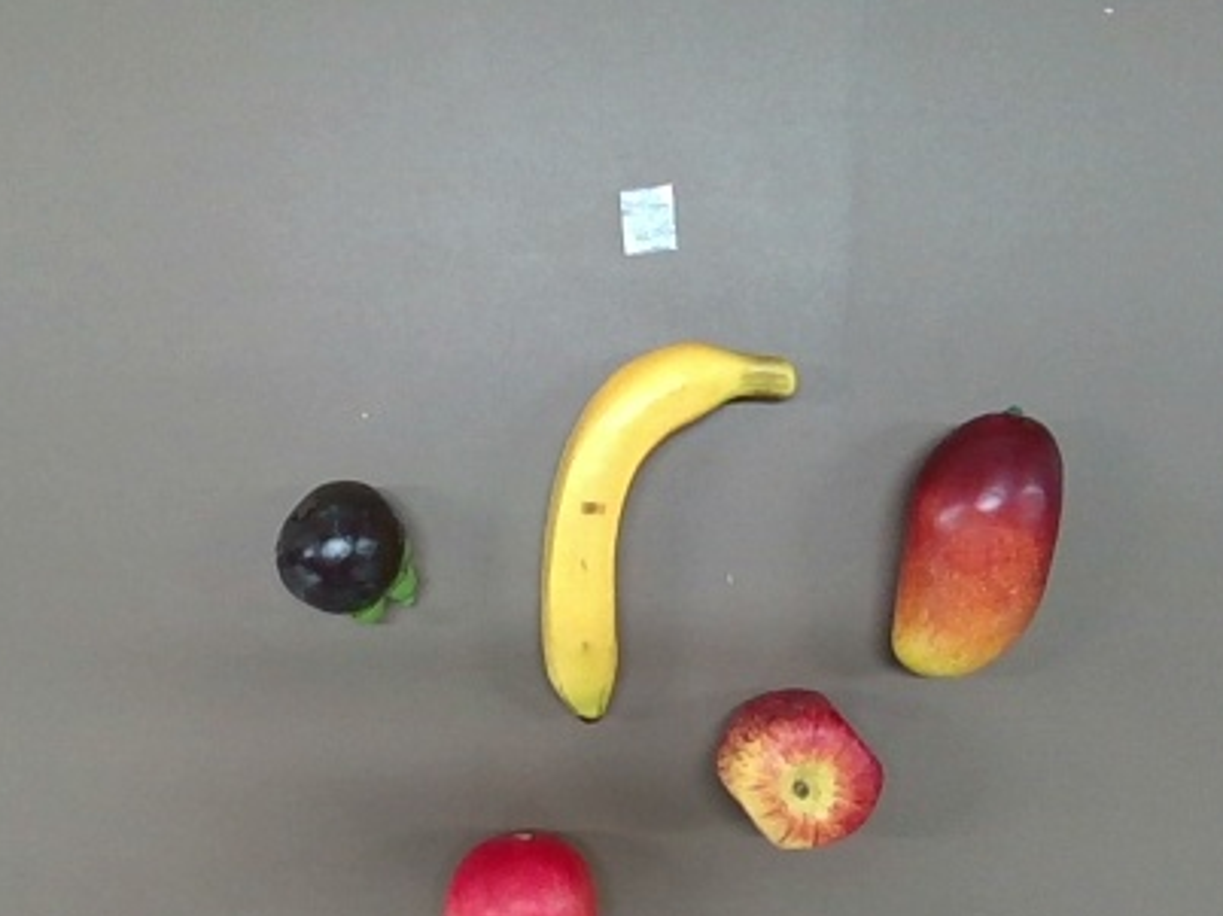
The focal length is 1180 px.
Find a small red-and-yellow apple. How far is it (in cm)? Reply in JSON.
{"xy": [798, 765], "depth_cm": 52.6}
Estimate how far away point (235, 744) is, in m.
0.618
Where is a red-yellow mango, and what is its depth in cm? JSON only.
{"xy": [978, 543], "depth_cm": 50.1}
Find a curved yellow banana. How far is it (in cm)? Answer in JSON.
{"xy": [606, 512], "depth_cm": 54.0}
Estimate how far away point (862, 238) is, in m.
0.540
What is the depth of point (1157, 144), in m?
0.518
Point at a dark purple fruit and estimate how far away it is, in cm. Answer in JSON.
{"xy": [342, 543], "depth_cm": 54.3}
